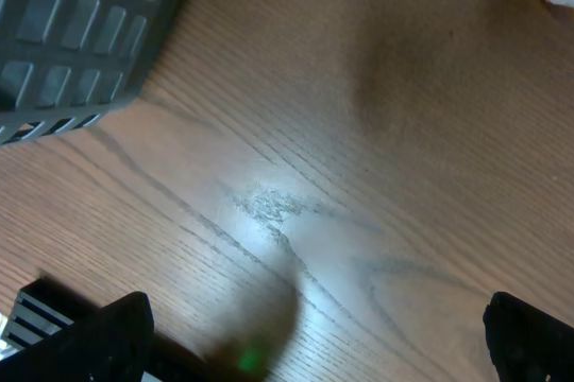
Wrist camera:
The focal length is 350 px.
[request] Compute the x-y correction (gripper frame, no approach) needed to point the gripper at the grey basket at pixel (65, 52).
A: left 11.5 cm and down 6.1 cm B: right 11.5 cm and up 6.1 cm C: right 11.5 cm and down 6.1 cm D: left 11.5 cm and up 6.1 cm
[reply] D
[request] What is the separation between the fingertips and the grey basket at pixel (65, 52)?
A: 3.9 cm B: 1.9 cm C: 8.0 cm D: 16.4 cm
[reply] D
